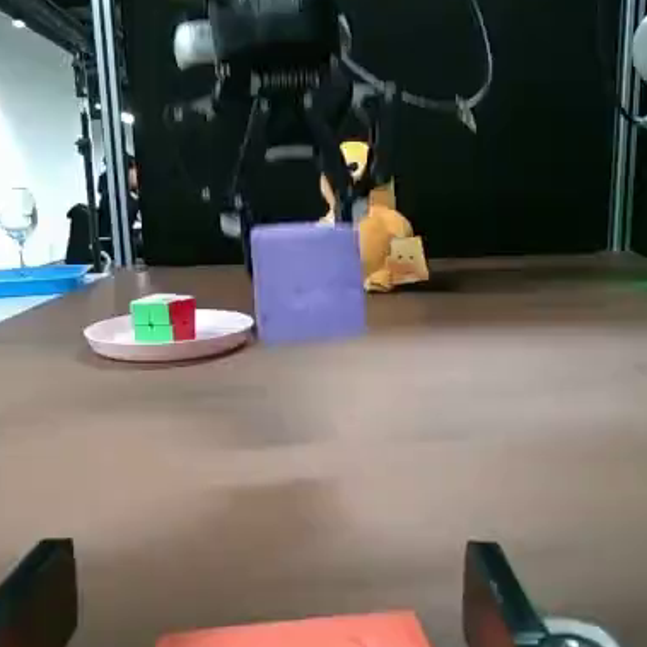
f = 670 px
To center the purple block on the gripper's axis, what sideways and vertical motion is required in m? right by 0.00 m; up by 0.06 m
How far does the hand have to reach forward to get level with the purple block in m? 0.20 m
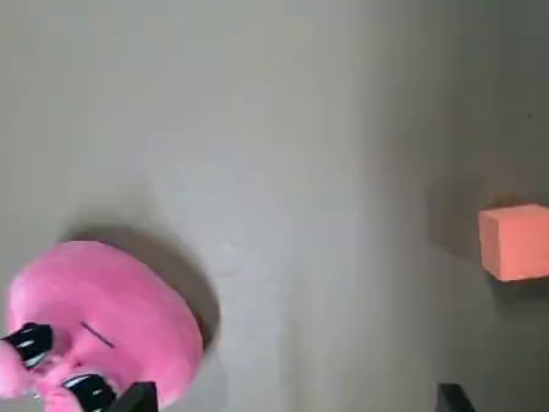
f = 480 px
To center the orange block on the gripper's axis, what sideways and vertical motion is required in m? right by 0.19 m; up by 0.01 m
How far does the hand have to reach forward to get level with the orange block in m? 0.31 m
